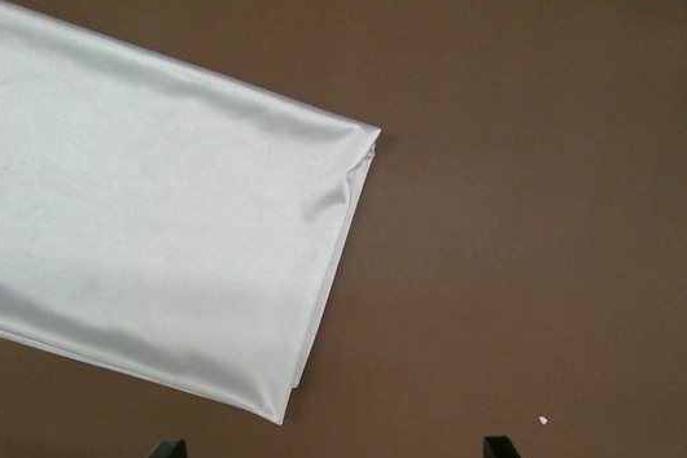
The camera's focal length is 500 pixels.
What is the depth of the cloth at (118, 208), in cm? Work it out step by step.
True span: about 34.7 cm
Endpoints: (70, 357), (167, 57)
Span in pixels = sqrt((167 - 70)^2 + (357 - 57)^2) = 315 px
Distance = focal length * true span / span in pixels = 500 * 34.7 / 315 = 55.1 cm
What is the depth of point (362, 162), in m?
0.561
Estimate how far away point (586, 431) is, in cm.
59.4
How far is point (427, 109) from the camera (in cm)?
57.5
